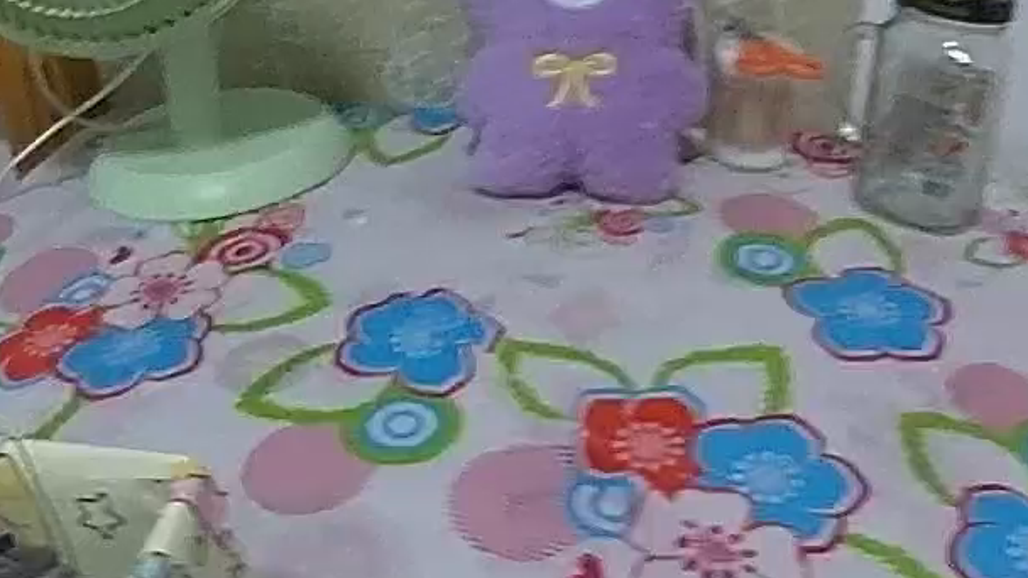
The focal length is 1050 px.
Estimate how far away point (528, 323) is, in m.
0.494
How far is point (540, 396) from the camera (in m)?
0.445
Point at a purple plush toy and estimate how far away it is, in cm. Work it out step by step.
Pixel: (584, 87)
Edge pixels: (470, 17), (684, 29)
Apparent span = √((684 - 470)² + (29 - 17)²) = 214 px
Real span ≈ 12.6 cm
Depth = focal length · real span / apparent span = 1050 · 12.6 / 214 = 61.8 cm
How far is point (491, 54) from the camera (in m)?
0.584
